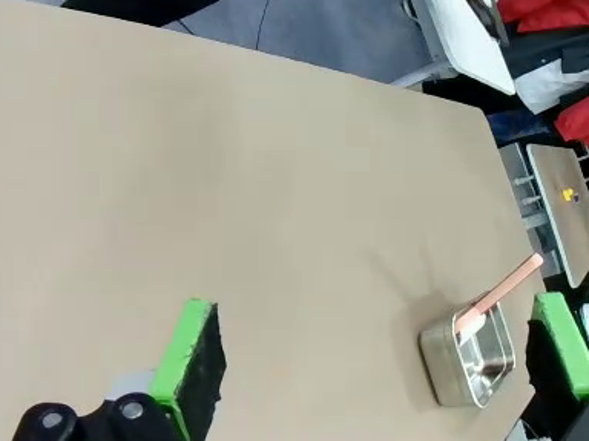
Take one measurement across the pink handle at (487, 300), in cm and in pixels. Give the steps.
True size: about 14.0 cm
Edges: (454, 328), (540, 257)
Size in pixels = sqrt((540 - 454)^2 + (328 - 257)^2) = 112 px
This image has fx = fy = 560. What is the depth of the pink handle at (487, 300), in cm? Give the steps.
Distance = focal length * true size / size in pixels = 560 * 14.0 / 112 = 70.0 cm
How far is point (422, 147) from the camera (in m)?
0.892
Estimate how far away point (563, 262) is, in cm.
191.6
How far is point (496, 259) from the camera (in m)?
0.990
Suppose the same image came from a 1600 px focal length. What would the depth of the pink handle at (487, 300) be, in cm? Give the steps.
Distance = focal length * true size / size in pixels = 1600 * 14.0 / 112 = 200.0 cm
